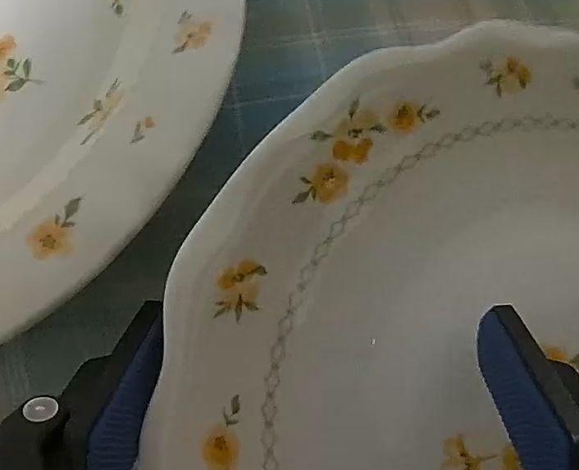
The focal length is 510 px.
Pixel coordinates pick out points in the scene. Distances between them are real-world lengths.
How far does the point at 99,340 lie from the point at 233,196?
0.064 m

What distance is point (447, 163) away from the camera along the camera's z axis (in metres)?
0.129

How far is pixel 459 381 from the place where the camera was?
118 millimetres

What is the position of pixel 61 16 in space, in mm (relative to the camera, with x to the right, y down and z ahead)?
(-87, -78, 161)

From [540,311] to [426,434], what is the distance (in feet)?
0.148

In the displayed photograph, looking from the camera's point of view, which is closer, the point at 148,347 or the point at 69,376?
the point at 148,347

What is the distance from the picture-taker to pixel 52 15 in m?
0.162

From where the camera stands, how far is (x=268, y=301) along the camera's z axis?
0.112m

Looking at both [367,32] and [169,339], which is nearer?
[169,339]

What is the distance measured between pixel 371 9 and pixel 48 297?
14.8 centimetres

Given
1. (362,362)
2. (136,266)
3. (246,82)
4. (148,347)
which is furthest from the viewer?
(246,82)

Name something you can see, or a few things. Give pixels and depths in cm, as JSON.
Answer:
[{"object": "scalloped cream plate", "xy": [403, 226], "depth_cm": 12.6}]

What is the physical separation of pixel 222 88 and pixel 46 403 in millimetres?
84

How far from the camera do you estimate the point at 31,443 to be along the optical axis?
0.226 feet

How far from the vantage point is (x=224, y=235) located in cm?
10.5

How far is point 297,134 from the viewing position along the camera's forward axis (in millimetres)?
112

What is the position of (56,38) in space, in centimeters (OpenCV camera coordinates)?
(-8.6, -6.8, 15.9)

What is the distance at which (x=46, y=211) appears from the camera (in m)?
0.112
